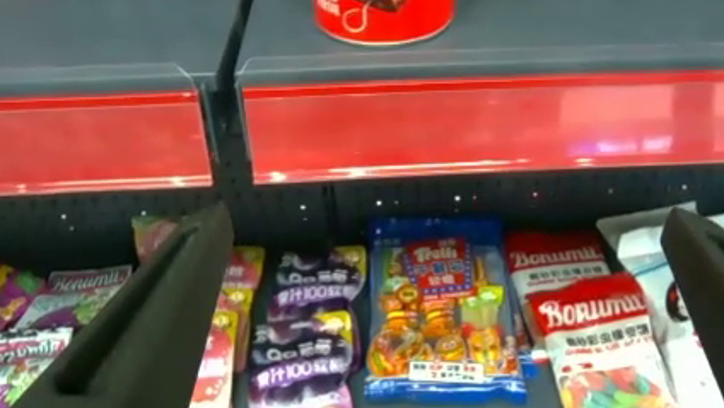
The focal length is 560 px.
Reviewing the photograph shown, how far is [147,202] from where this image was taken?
71.1 cm

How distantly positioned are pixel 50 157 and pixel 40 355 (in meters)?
0.402

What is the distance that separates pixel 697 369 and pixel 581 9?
433 mm

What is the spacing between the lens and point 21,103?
285 mm

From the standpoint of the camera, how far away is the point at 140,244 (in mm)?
719

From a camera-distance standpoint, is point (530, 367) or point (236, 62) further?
point (530, 367)

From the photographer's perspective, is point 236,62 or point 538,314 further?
point 538,314

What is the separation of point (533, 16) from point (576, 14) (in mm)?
23

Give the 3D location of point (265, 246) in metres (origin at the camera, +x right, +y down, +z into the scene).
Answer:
(-0.122, 0.056, 0.723)

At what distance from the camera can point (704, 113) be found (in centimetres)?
27.0

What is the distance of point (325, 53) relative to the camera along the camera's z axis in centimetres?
27.3

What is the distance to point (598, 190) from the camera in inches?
27.02

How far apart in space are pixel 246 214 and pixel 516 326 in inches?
13.96

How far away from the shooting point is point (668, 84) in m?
0.262

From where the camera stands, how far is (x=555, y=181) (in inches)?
26.77

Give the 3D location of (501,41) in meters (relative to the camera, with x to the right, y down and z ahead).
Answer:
(0.069, -0.080, 0.275)

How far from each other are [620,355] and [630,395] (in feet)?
0.131

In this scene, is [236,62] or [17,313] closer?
[236,62]

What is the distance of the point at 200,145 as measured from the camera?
11.31 inches

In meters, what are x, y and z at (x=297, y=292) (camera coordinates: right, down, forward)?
(-0.073, 0.103, 0.644)

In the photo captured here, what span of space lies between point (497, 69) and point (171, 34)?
0.541 feet
